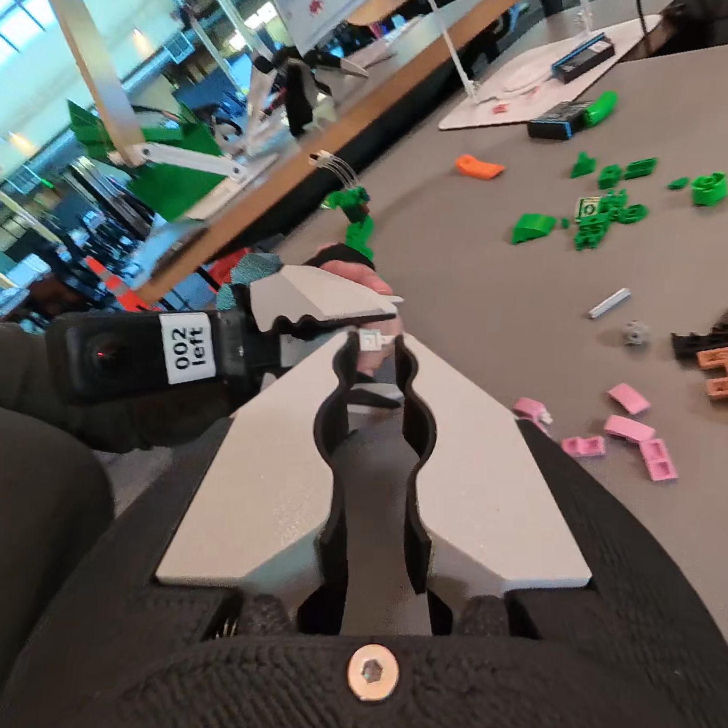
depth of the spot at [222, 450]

About 3.5 inches

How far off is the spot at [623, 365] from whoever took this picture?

About 8.0 inches

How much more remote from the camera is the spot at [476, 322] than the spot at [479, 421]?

About 7.6 inches

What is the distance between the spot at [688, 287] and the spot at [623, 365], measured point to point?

About 2.2 inches

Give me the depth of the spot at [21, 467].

About 10.9 inches

